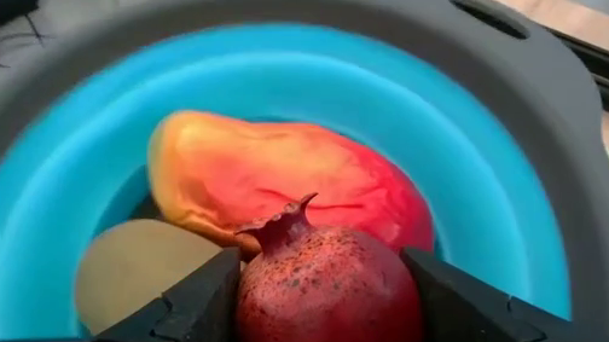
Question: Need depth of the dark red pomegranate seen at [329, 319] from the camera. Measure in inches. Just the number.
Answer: 2.9

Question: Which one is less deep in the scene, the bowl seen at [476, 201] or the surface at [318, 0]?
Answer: bowl seen at [476, 201]

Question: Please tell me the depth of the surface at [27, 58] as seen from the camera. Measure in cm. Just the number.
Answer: 13.3

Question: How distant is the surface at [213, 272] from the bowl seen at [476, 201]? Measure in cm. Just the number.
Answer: 9.2

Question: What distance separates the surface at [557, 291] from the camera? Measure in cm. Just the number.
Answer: 10.6

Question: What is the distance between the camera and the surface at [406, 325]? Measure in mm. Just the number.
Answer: 82

